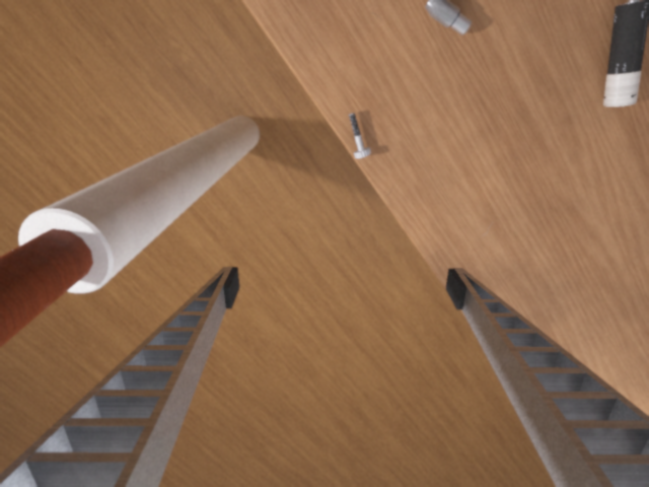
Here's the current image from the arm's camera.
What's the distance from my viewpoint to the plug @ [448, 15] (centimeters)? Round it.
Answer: around 29 centimeters
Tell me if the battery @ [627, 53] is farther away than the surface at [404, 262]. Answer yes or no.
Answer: no
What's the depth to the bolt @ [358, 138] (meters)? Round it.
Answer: around 0.33 meters
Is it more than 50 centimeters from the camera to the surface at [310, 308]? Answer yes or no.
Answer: yes
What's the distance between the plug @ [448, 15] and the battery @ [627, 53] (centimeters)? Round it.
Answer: around 13 centimeters
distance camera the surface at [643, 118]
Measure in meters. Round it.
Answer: around 0.32 meters
